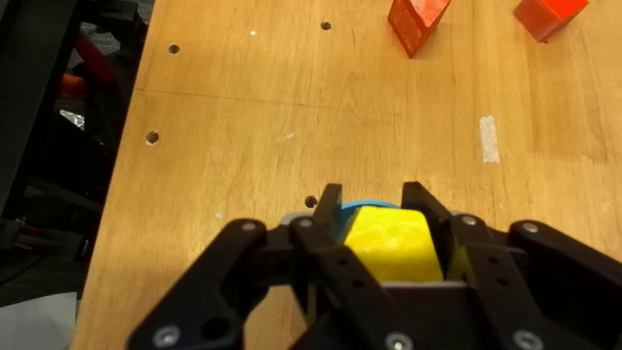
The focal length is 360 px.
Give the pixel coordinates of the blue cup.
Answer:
(371, 202)

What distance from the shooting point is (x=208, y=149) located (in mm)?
280

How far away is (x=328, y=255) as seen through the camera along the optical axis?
0.098 meters

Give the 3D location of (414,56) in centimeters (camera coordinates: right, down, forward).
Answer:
(8.9, -10.6, 31.4)

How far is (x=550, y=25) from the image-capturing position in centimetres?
30.7

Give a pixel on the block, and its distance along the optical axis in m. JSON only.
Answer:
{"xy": [393, 247], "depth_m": 0.130}

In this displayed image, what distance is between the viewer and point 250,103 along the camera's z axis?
293mm

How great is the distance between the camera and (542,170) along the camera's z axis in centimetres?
29.0

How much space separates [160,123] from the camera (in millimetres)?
283

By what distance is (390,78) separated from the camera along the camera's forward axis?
0.306m

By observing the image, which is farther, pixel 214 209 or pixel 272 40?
pixel 272 40

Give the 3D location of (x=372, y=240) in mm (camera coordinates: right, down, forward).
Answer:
(22, 24, 132)

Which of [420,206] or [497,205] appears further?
[497,205]

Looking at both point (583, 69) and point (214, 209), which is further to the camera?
point (583, 69)

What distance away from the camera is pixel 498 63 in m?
0.317

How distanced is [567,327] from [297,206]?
0.186 meters

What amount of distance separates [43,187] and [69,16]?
235 mm

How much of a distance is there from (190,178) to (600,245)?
1.046ft

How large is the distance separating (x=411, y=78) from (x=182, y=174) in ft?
0.675
